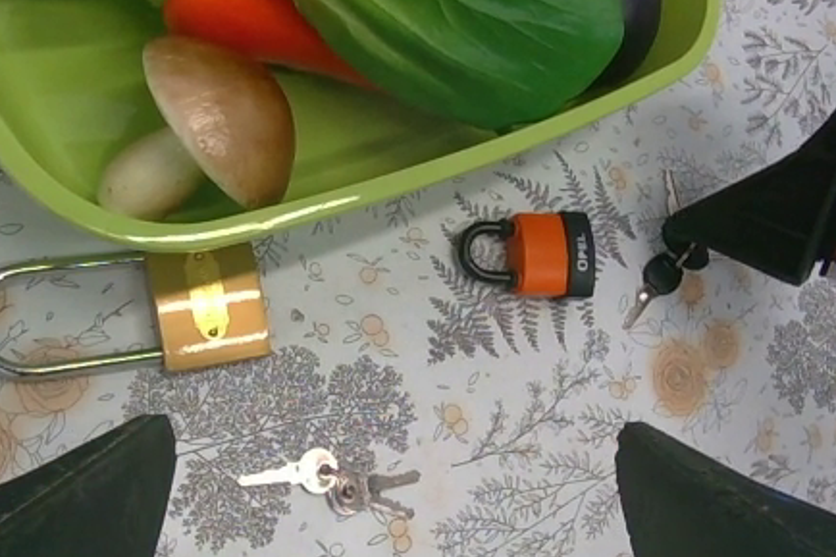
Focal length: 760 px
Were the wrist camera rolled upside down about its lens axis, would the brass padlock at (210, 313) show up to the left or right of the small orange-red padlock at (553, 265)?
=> right
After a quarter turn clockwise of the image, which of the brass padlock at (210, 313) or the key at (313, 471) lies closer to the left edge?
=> the key
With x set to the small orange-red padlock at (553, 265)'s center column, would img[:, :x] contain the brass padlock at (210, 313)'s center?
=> yes
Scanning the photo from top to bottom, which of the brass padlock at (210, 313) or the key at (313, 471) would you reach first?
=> the brass padlock
